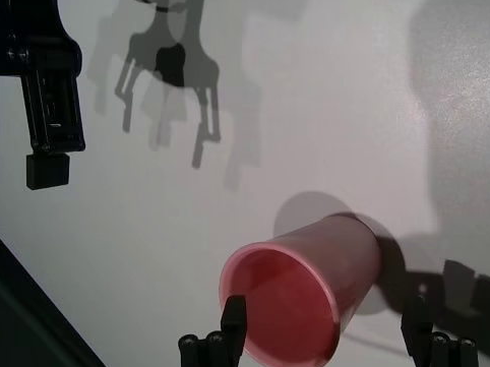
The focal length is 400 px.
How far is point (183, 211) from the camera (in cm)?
32.5
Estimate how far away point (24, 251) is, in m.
0.48
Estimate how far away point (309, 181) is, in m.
0.26
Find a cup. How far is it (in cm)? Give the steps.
Location: (298, 288)
Opposite edges: (252, 356), (333, 215)
Size in pixels = sqrt((333 - 252)**2 + (356 - 215)**2) = 163 px
Real size ~ 9.4 cm
Depth = focal length * real size / size in pixels = 400 * 9.4 / 163 = 23.1 cm
